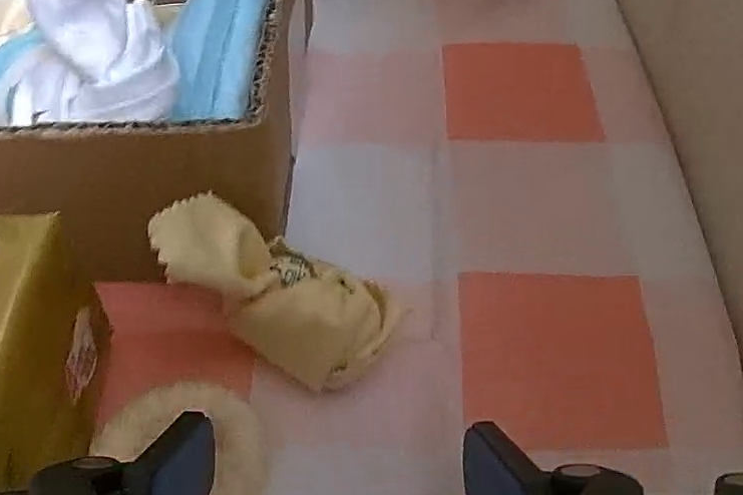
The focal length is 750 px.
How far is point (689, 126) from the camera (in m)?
0.239
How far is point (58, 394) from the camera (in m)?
0.163
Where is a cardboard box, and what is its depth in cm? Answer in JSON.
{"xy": [106, 181], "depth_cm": 18.0}
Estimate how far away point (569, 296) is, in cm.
20.9
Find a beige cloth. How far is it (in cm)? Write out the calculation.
Pixel: (318, 322)
Opposite edges: (235, 335), (290, 249)
Size in pixels = √((290 − 235)² + (335 − 249)²) = 102 px
Physical size ≈ 2.6 cm
Depth = focal length × physical size / size in pixels = 750 × 2.6 / 102 = 19.1 cm
